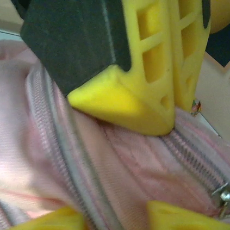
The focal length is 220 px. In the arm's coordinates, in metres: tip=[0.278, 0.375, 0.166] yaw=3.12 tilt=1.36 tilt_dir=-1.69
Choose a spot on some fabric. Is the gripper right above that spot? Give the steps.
Fabric: pixel (118, 180)
Spot straight below the gripper: (118, 212)
Error right in the picture: about -0.009 m
Error up in the picture: about 0.002 m
Picture right, in the arm's axes = (cos(yaw), sin(yaw)) = (cos(3.12), sin(3.12)) = (-1.000, 0.022)
Picture up, in the arm's axes = (-sin(yaw), cos(yaw)) = (-0.022, -1.000)
Move = error right * picture right + error up * picture up = -0.009 * (-1.000, 0.022) + 0.002 * (-0.022, -1.000) = (0.009, -0.002) m
Target = tip + move = (0.278, 0.375) + (0.009, -0.002) = (0.287, 0.373) m
Distance to move = sqrt(0.009^2 + (-0.002)^2) = 0.009 m
Lined up (within 0.02 m)? 0.009 < 0.02, so yes
